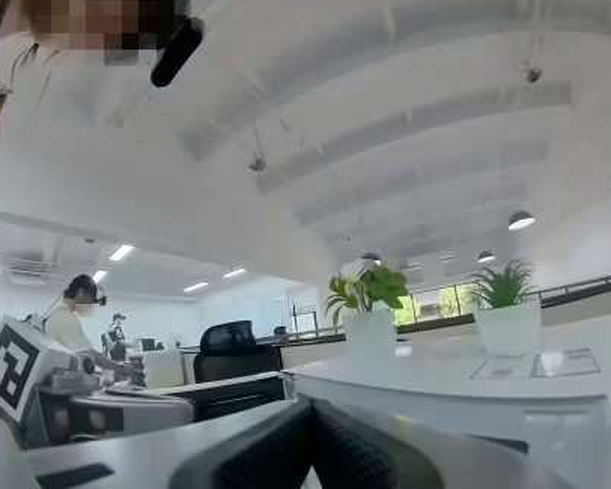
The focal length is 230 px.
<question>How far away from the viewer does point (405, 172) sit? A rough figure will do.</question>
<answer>about 12 ft</answer>
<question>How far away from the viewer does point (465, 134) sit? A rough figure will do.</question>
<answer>about 10 ft</answer>
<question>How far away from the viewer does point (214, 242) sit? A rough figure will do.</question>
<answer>about 11 ft</answer>
